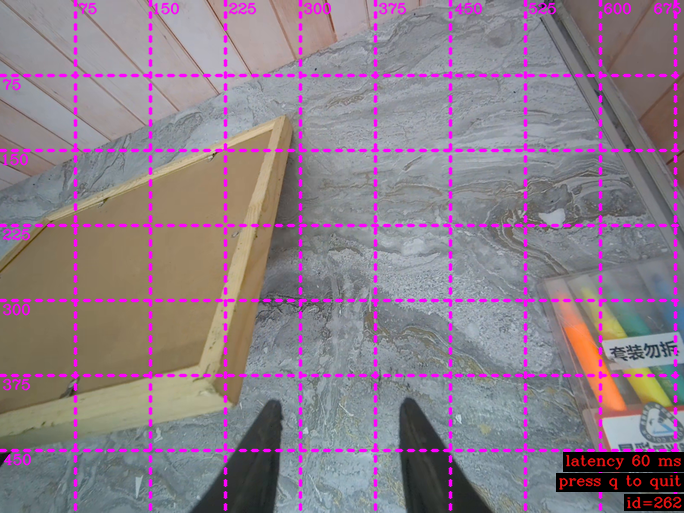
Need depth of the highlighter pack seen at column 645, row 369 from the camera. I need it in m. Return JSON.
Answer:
{"answer_m": 0.214}
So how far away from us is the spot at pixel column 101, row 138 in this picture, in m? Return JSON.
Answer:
{"answer_m": 0.496}
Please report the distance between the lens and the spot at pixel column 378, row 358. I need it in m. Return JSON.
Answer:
{"answer_m": 0.282}
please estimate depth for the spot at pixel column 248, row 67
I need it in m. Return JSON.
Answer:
{"answer_m": 0.426}
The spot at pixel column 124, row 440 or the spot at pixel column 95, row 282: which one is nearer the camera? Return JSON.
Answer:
{"answer": "spot at pixel column 95, row 282"}
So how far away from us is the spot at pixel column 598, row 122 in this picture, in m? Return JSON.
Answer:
{"answer_m": 0.285}
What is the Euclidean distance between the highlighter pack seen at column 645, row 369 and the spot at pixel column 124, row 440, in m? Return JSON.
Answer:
{"answer_m": 0.506}
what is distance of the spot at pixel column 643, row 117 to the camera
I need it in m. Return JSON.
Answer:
{"answer_m": 0.314}
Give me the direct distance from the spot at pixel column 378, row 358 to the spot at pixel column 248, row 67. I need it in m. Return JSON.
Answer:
{"answer_m": 0.425}
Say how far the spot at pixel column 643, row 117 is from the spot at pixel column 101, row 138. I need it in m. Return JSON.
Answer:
{"answer_m": 0.775}
